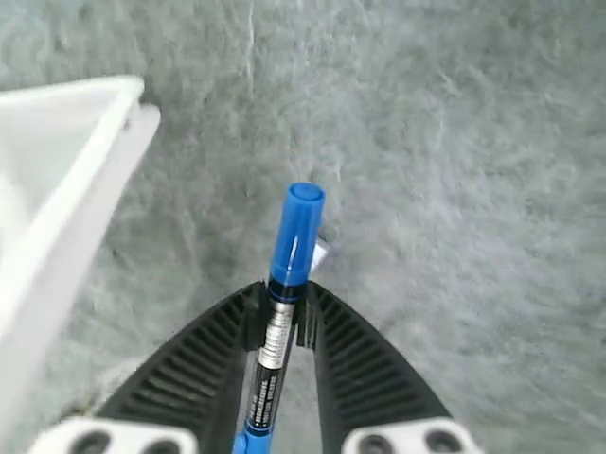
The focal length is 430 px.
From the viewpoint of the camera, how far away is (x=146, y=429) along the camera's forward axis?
0.076 metres

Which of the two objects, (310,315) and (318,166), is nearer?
(310,315)

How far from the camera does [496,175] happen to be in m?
0.212

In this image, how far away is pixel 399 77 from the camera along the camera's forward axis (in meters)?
0.204

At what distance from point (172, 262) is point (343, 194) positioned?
0.340 feet

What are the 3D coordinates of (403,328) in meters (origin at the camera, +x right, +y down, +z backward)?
(0.051, 0.056, -0.238)

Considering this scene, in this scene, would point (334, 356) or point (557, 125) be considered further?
point (557, 125)

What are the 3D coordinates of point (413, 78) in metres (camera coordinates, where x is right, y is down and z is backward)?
(0.048, -0.071, -0.204)

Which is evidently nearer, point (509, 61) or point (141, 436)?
point (141, 436)

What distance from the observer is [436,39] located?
0.651 feet

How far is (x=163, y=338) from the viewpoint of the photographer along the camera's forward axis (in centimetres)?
25.4

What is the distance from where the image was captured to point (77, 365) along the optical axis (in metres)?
0.265

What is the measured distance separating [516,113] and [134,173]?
0.641 ft

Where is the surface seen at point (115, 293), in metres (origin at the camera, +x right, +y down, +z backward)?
(-0.114, 0.039, -0.250)

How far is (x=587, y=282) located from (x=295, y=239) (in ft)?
0.583

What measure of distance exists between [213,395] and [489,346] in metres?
0.191

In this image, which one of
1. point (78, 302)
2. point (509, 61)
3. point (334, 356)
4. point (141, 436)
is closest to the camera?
point (141, 436)

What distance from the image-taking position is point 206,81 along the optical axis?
213 mm

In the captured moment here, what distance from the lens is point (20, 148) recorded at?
0.754ft

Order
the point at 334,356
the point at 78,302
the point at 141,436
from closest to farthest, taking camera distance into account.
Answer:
the point at 141,436 → the point at 334,356 → the point at 78,302

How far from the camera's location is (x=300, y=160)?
21.9cm

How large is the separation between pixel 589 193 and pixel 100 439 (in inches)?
8.92

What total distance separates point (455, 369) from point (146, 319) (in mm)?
181
